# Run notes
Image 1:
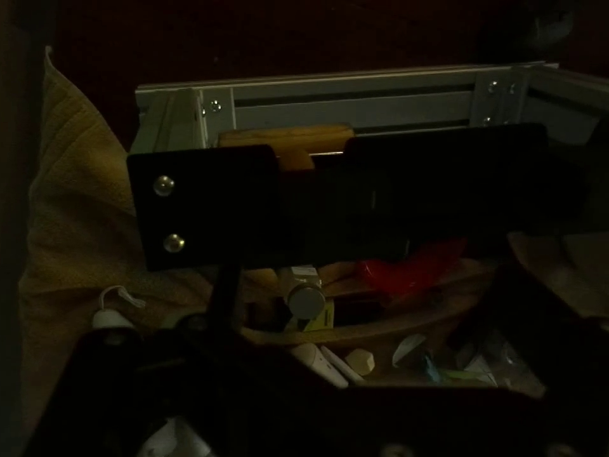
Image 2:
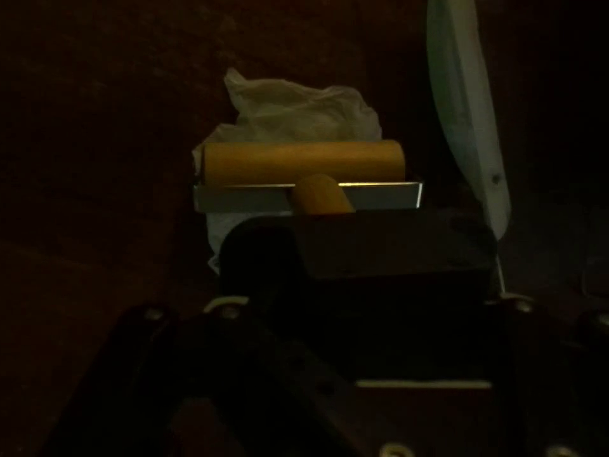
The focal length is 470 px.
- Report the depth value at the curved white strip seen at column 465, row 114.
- Its depth is about 28.5 centimetres.
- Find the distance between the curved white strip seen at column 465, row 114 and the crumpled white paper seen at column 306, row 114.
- Looks like 9.5 centimetres.
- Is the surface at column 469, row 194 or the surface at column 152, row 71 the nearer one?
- The surface at column 152, row 71 is closest.
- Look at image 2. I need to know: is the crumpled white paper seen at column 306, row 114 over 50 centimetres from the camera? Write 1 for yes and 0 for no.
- 0
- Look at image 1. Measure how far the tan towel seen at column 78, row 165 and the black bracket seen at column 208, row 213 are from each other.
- That's roughly 27.7 centimetres.
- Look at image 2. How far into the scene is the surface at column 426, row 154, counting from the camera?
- Depth: 31.8 centimetres.
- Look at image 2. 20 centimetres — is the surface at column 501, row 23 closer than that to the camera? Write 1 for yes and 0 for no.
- 0
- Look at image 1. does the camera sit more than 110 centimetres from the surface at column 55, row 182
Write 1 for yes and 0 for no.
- 0
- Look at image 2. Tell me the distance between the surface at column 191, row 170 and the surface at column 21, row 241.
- Somewhere around 11.0 centimetres.
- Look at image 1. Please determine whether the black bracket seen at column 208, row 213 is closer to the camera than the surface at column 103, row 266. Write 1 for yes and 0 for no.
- 1
